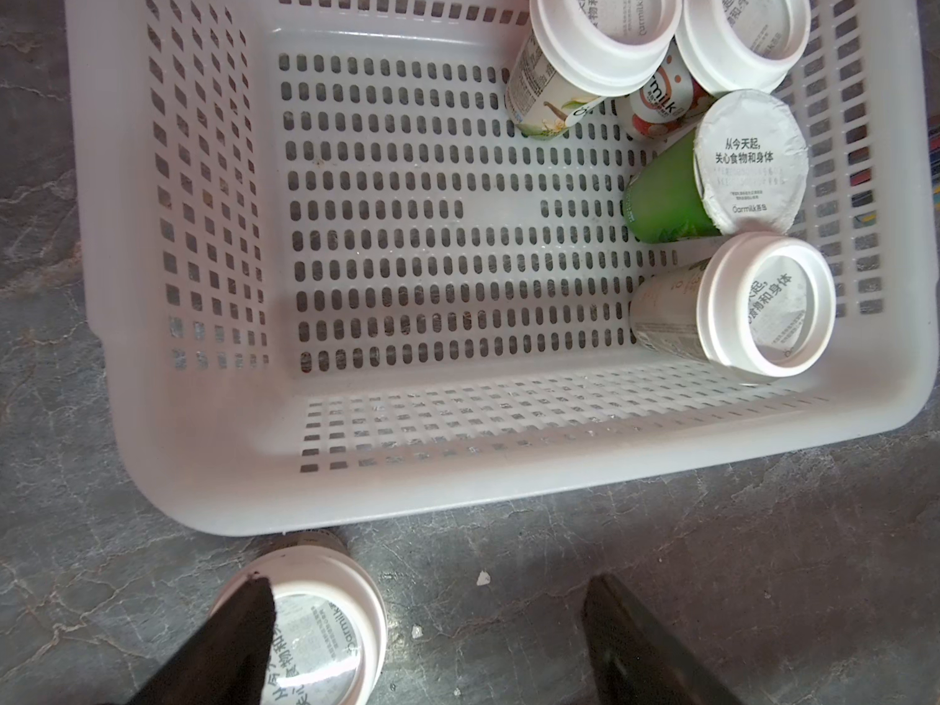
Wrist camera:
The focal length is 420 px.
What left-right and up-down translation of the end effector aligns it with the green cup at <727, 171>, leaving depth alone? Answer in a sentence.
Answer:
Adjust 0.154 m to the right and 0.072 m up.
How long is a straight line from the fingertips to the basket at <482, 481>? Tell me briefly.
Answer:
About 0.057 m straight-line.
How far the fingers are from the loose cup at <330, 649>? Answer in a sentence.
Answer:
It measures 0.104 m.
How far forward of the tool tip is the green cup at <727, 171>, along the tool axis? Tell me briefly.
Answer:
Around 0.172 m to go.
